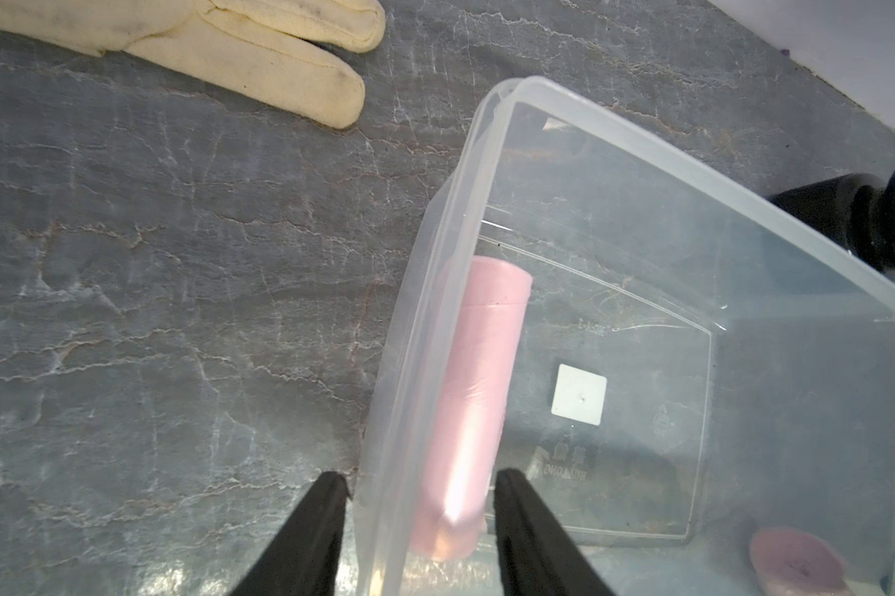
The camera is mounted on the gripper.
Straight-line range from the fingertips to the small white sticker @ (579, 393): 17.1 cm.
Compared with the jaws, the glove @ (221, 38) is off to the left.
The gripper, to aim squarely at the glove @ (221, 38), must move in the image up.
